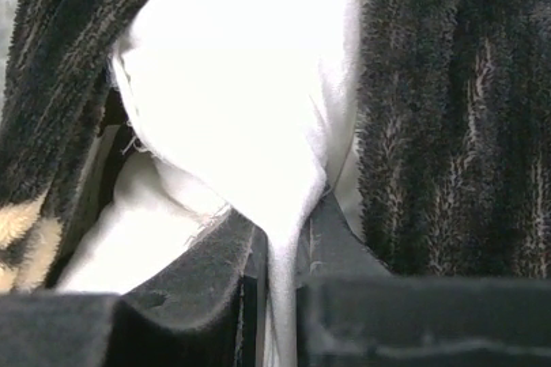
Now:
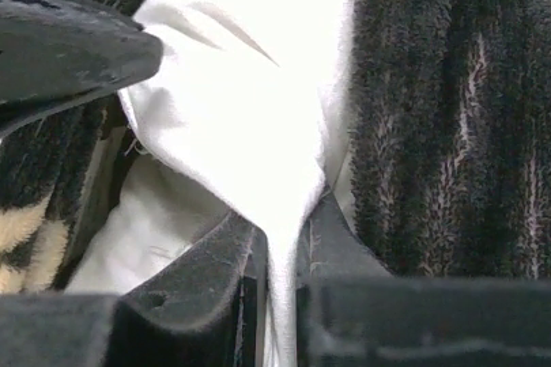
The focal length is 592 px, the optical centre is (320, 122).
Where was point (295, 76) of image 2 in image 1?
[300, 58]
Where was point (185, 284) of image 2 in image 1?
on the gripper
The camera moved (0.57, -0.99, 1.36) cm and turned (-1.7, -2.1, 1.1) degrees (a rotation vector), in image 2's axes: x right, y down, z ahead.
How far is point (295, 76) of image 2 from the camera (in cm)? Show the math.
In image 1: (300, 58)
Lens distortion: small
With the camera's turn undone = (300, 58) rotated by (1.7, 2.1, -1.1) degrees = (320, 40)
Shift in y = 40 − 76 = -36 px
Pixels from centre = 40 − 122 = -82 px
Depth = (focal length × move down − pixels from centre × move ahead) / shift = (592 × (-0.99) − (-82) × 1.36) / (-36) = (-586.08 − (-111.52)) / (-36) = -474.56 / (-36) = 13.2 cm
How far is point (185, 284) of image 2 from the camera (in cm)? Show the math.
In image 1: it moves with the camera, so can't triangulate
Depth ≈ 8.2 cm
